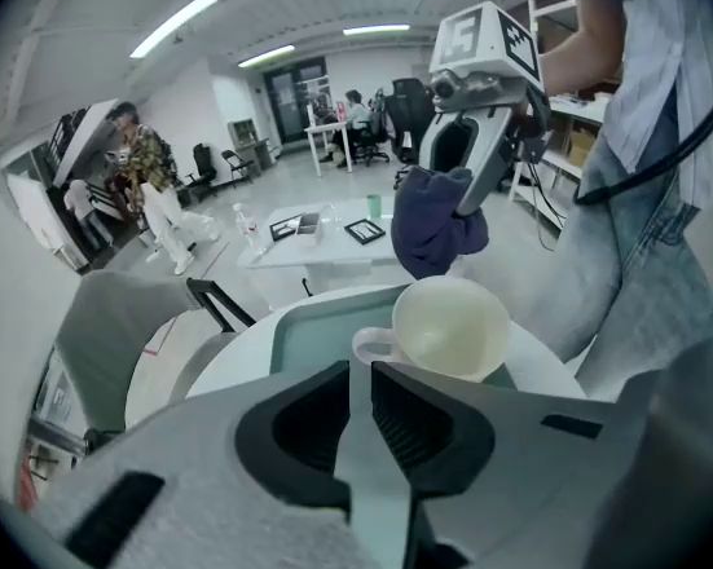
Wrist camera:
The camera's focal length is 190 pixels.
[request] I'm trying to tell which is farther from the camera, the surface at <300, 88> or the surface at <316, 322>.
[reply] surface at <300, 88>
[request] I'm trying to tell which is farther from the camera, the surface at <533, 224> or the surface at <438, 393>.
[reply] surface at <533, 224>
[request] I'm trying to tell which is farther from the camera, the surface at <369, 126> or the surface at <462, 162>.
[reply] surface at <369, 126>
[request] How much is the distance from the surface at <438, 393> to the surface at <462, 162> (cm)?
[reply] 16.8
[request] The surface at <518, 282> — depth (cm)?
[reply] 99.3
